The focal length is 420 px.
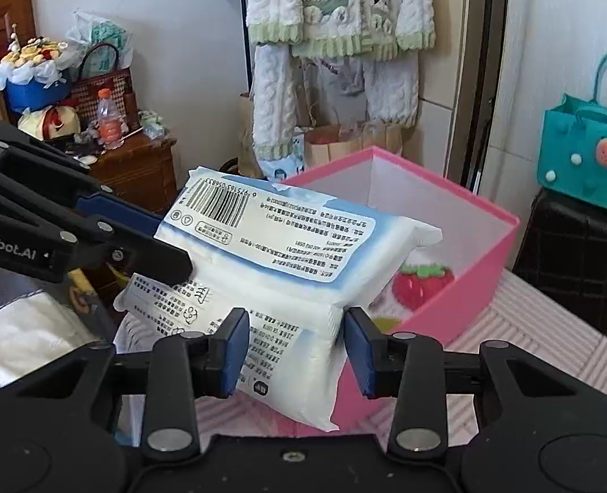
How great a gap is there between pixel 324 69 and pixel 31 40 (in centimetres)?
103.2

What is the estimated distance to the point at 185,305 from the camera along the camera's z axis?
175 millimetres

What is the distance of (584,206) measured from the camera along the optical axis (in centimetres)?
83.1

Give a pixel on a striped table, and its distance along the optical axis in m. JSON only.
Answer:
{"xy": [554, 341], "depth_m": 0.389}

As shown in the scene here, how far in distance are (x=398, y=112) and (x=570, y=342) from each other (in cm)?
107.5

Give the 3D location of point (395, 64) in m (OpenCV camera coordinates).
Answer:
(0.293, -0.567, 1.218)

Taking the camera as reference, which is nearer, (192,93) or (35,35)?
(35,35)

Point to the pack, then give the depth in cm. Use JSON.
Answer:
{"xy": [294, 245], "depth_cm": 16.9}

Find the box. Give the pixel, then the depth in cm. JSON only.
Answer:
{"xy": [447, 194], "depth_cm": 43.4}

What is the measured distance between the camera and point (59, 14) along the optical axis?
1.030 m

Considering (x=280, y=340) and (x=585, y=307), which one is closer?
(x=280, y=340)

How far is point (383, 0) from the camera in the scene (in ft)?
3.332

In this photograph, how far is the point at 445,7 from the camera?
1086mm

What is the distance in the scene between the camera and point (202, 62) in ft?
4.786

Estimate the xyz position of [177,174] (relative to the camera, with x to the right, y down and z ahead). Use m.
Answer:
(-0.504, -0.286, 1.622)

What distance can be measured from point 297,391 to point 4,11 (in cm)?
138.0

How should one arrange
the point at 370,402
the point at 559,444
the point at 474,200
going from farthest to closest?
1. the point at 474,200
2. the point at 370,402
3. the point at 559,444

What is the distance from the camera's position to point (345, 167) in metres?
0.476

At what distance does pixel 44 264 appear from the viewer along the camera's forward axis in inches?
5.19

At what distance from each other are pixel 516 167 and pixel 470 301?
0.889m

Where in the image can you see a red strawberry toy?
[421,290]
